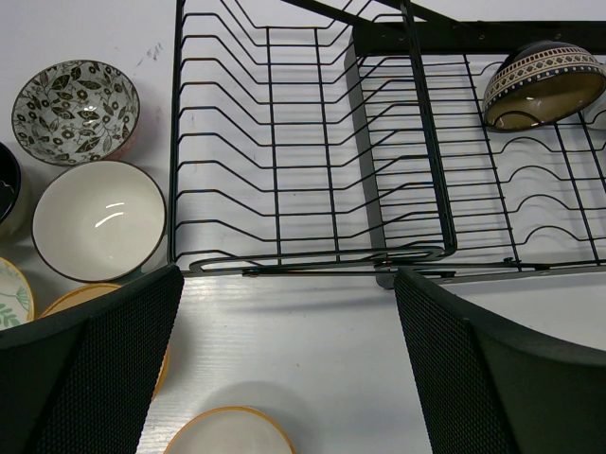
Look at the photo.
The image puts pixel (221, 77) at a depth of 17.4 in.
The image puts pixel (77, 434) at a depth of 3.3 in.
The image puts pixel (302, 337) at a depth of 14.4 in.
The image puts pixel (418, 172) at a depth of 16.6 in.
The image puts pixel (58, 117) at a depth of 15.3 in.
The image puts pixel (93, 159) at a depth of 15.2 in.
